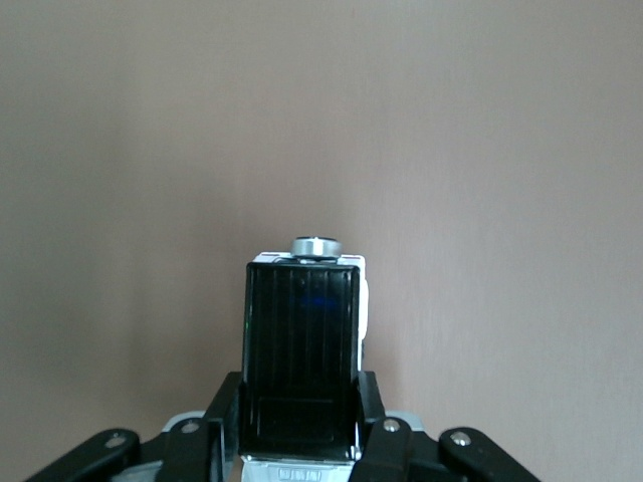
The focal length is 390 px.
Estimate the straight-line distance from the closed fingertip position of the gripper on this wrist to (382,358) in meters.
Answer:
0.042

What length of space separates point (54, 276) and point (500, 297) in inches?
8.56

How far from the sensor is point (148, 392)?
0.609ft

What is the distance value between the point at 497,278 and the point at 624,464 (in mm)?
98

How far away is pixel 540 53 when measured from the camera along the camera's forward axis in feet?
0.624

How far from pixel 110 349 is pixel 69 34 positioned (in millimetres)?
165

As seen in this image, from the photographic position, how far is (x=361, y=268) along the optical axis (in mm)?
142

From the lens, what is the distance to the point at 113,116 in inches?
7.77

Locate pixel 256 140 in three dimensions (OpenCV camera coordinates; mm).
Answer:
(-34, -52, 193)

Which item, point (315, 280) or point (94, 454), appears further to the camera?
point (315, 280)

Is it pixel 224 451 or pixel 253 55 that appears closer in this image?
pixel 224 451

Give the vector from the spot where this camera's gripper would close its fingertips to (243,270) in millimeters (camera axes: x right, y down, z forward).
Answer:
(-29, -50, 24)

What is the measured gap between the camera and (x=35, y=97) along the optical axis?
0.200 meters

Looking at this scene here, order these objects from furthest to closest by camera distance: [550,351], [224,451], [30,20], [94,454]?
[30,20]
[550,351]
[224,451]
[94,454]

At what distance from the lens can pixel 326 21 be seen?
0.645 feet

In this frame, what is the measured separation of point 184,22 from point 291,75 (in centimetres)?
6.4

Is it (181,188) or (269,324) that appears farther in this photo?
(181,188)

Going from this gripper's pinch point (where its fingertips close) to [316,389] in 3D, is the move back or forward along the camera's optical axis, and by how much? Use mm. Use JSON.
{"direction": "back", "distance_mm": 35}

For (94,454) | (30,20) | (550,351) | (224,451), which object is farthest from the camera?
(30,20)

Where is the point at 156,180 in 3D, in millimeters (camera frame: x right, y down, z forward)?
(-84, -33, 194)

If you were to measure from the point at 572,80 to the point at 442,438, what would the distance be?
0.180 meters

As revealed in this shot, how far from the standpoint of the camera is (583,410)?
0.176 meters

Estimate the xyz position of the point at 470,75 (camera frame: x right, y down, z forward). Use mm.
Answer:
(72, -84, 191)

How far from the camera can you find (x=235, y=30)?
199 mm

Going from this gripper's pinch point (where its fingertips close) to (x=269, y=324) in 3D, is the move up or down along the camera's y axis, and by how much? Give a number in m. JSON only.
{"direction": "up", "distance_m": 0.035}

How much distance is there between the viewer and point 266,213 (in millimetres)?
190

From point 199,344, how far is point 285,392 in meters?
0.074
